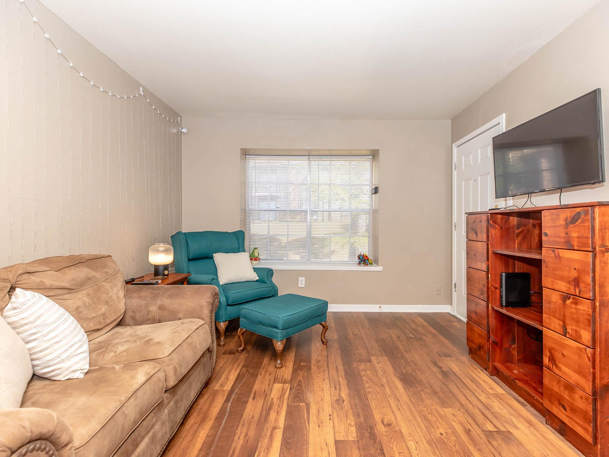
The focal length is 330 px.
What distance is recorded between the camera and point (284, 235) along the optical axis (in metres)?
4.49

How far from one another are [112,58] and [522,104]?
3.30 meters

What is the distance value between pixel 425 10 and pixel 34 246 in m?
2.71

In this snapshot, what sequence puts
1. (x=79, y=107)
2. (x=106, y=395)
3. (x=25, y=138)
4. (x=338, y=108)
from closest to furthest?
(x=106, y=395), (x=25, y=138), (x=79, y=107), (x=338, y=108)

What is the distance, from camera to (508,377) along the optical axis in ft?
7.10

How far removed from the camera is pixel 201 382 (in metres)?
2.05

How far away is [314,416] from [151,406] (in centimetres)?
91

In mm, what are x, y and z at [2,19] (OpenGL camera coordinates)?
(-1552, 1074, -1752)

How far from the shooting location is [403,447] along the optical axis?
1.61 m

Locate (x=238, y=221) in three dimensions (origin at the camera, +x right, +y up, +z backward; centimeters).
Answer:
(-83, 8, -420)

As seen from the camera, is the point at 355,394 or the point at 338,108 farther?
the point at 338,108

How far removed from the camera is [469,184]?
3595 millimetres

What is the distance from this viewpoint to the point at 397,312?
408 centimetres

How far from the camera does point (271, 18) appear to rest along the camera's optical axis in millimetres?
2121

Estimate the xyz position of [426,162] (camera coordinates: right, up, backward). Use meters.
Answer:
(1.55, 0.83, -4.13)

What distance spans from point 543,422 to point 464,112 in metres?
3.10

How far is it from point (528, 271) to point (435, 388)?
1.11m

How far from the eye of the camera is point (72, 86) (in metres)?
2.25

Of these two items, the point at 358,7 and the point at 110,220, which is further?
the point at 110,220

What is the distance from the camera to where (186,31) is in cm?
227

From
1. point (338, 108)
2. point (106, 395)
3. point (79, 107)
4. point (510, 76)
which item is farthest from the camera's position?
point (338, 108)

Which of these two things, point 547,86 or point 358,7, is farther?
point 547,86

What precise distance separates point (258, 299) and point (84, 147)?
191 centimetres
